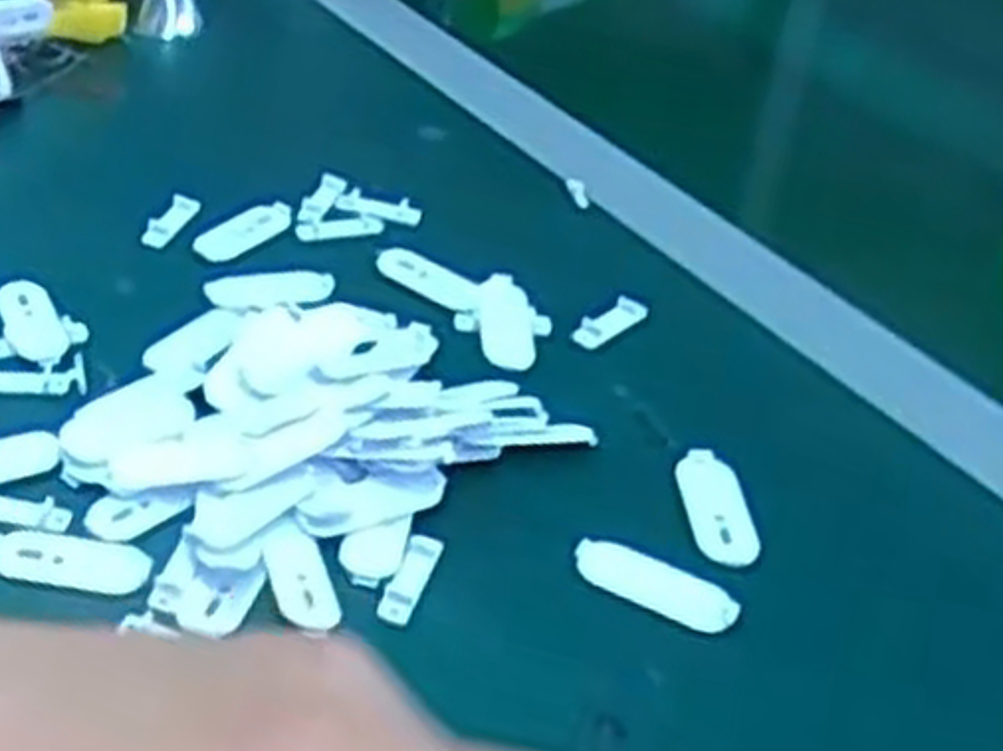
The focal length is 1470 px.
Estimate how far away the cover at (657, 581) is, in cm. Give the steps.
Endpoints: (573, 550), (737, 621)
Physical size ≈ 5.6 cm
Size in pixels = sqrt((737 - 573)^2 + (621 - 550)^2) = 179 px
Distance from the camera = focal length * physical size / size in pixels = 1470 * 5.6 / 179 = 46.0 cm
